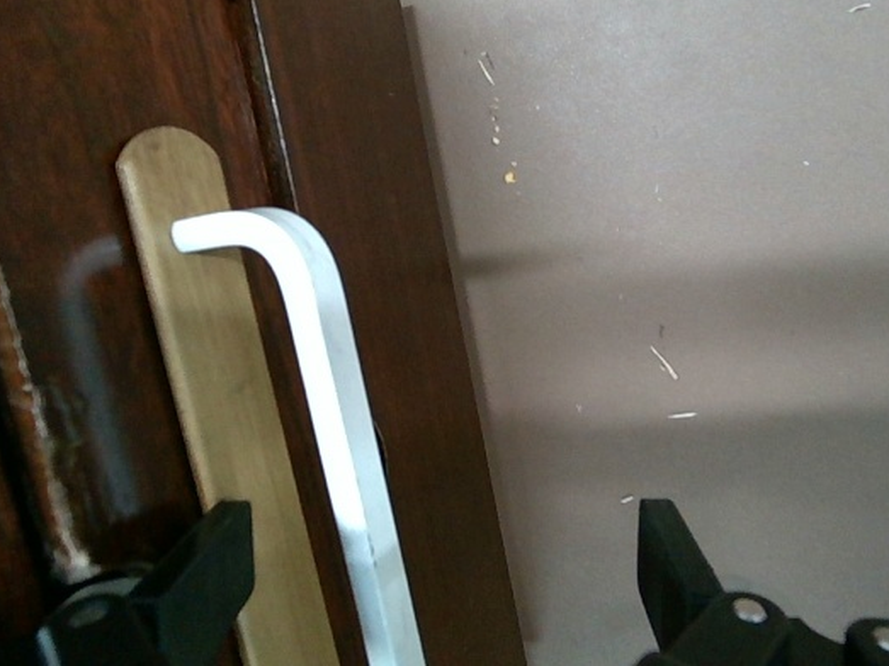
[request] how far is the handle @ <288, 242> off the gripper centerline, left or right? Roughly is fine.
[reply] 3 cm to the left
